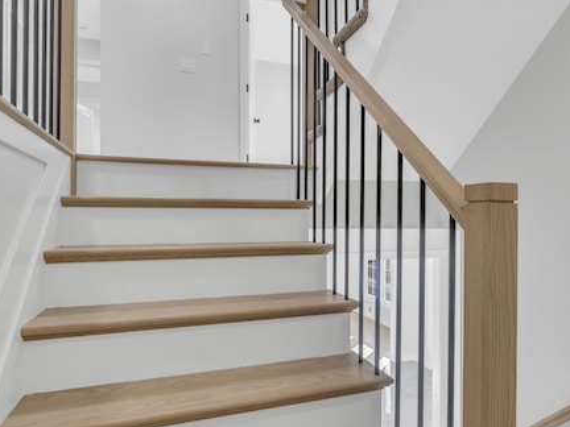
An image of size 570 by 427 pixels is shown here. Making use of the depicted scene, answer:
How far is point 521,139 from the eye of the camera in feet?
7.90

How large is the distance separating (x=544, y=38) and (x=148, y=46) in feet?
9.72

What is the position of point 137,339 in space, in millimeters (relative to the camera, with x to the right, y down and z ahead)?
(-443, 379, 1333)

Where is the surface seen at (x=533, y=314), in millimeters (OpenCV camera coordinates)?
(1476, 598, 2532)

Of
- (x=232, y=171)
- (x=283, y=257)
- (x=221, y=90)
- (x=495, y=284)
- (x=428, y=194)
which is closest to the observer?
(x=495, y=284)

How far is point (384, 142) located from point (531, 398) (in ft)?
5.77

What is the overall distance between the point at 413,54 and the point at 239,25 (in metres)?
2.40

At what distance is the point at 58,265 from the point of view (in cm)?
147

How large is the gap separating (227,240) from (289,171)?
22.2 inches

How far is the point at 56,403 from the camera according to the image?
1195 millimetres

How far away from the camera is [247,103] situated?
3.88 metres

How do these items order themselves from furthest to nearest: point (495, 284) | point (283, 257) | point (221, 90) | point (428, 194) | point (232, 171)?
1. point (221, 90)
2. point (428, 194)
3. point (232, 171)
4. point (283, 257)
5. point (495, 284)

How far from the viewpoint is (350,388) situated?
1.29 m

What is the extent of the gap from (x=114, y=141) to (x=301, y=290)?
2.51 meters

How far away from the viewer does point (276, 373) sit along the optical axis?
1387 mm

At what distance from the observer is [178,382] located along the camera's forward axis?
132 centimetres

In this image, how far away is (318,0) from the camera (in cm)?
251

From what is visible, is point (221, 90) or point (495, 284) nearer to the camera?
point (495, 284)

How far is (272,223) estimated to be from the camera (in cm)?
194

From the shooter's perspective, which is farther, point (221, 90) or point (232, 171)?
point (221, 90)

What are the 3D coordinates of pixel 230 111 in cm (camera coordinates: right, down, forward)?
(-48, -91, 384)

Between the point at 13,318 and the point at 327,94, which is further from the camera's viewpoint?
the point at 327,94

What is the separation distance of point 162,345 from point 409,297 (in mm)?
5057
